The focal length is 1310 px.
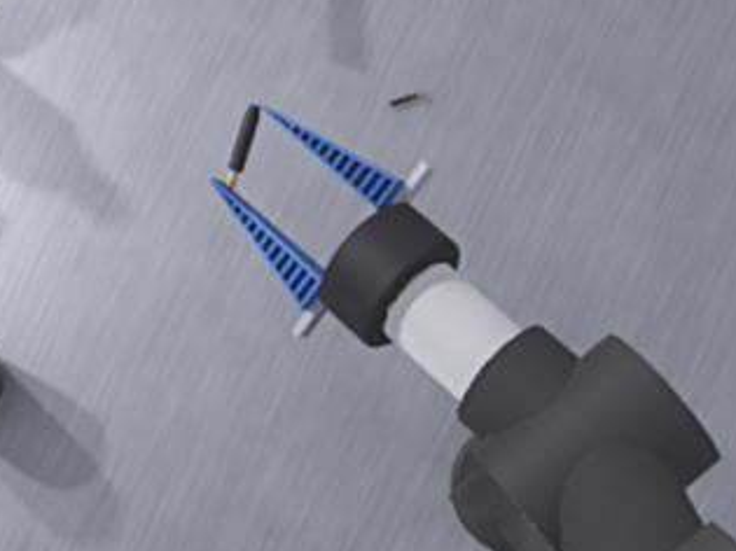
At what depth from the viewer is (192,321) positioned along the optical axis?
1180 millimetres

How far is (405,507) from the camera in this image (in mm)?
1162

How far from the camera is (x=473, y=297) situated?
0.723 m

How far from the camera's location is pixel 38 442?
46.25 inches

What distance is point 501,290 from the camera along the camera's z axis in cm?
117.5
